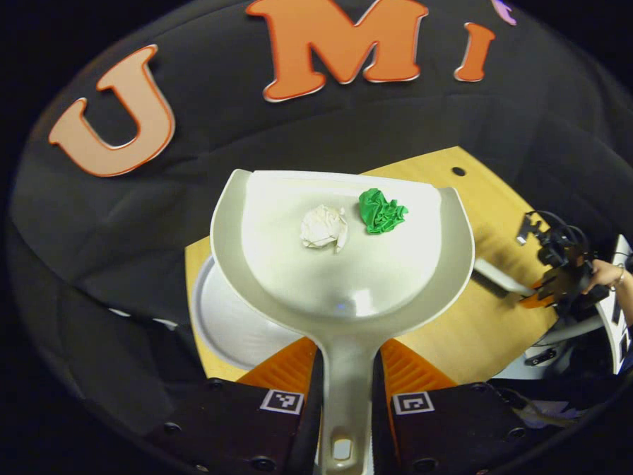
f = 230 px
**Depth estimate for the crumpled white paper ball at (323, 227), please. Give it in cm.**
16.0 cm or so.

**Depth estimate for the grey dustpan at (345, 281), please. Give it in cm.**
15.5 cm or so.

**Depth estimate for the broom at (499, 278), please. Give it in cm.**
39.7 cm or so.

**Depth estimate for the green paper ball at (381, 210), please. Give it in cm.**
16.6 cm or so.

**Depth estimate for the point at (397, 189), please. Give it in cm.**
18.3 cm or so.

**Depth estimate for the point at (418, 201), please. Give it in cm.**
18.0 cm or so.

